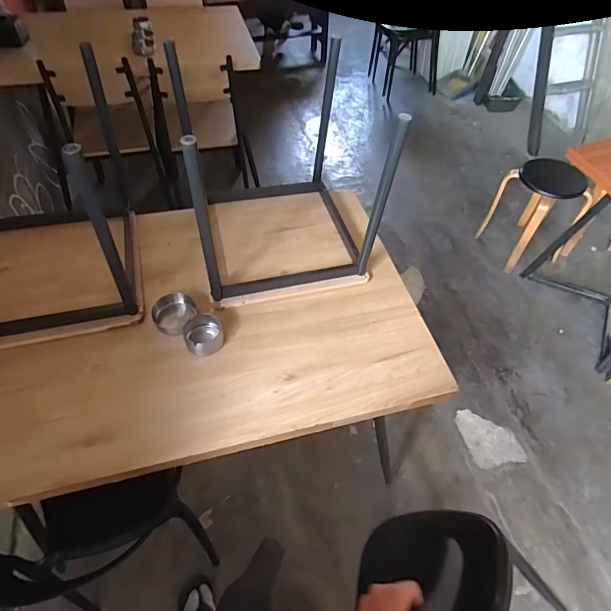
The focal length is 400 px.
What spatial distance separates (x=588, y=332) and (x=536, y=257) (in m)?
0.443

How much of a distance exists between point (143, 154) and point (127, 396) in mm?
1732

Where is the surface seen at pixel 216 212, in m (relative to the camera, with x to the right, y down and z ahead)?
(-0.257, -0.266, 1.154)

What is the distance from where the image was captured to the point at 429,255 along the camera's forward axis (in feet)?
7.047

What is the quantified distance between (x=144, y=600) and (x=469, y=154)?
110.74 inches

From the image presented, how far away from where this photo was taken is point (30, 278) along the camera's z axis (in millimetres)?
945

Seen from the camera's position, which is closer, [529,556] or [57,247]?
[57,247]

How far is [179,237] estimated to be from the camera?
43.30 inches

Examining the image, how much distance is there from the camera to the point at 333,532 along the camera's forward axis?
139.1 cm

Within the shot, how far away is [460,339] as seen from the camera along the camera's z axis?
183.5cm

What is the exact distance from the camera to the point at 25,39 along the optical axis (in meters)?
1.950

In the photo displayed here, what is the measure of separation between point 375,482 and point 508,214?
177.7 cm

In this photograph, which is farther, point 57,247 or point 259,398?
point 57,247

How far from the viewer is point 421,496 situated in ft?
4.729

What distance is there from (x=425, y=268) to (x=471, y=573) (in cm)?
153.5

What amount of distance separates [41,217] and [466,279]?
69.95 inches

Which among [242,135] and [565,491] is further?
[242,135]

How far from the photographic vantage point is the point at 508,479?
4.719 feet

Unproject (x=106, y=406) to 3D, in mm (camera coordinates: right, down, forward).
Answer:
(-395, 200, 799)

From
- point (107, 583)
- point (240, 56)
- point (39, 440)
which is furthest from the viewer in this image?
point (240, 56)

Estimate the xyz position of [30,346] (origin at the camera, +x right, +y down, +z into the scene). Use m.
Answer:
(-0.581, 0.086, 0.847)

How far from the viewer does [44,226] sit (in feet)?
3.585

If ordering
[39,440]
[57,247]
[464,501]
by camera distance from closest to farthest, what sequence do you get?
[39,440]
[57,247]
[464,501]
